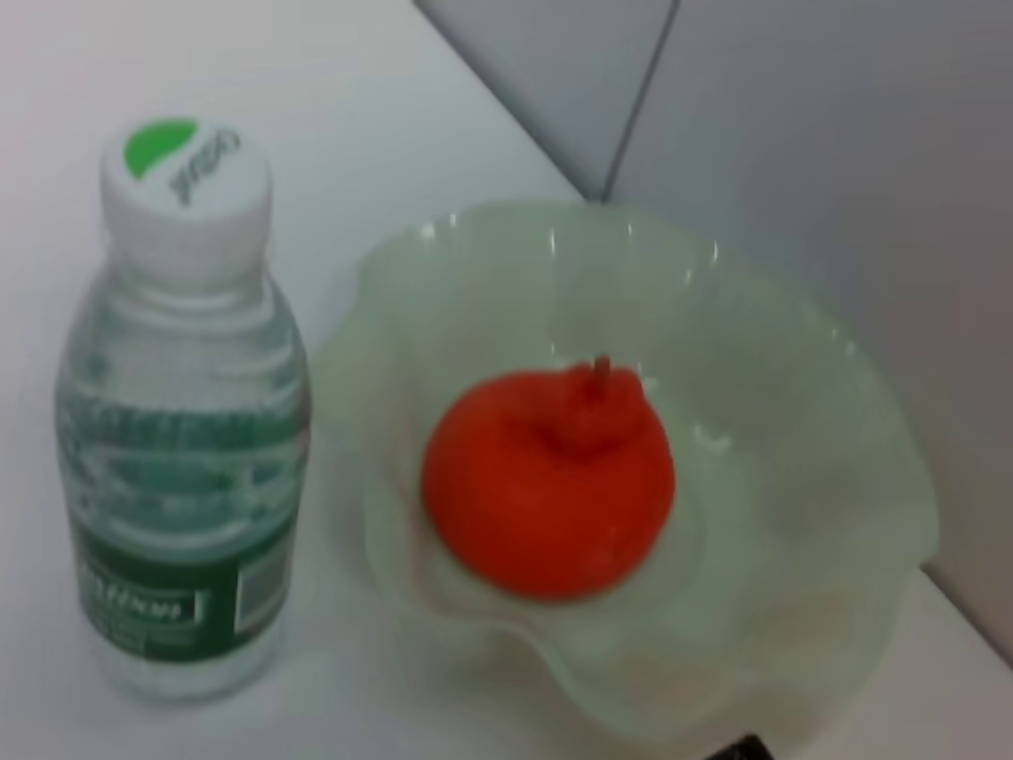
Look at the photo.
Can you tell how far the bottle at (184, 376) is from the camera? Its depth is about 0.232 m.
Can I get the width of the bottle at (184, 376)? About 0.057 m across.
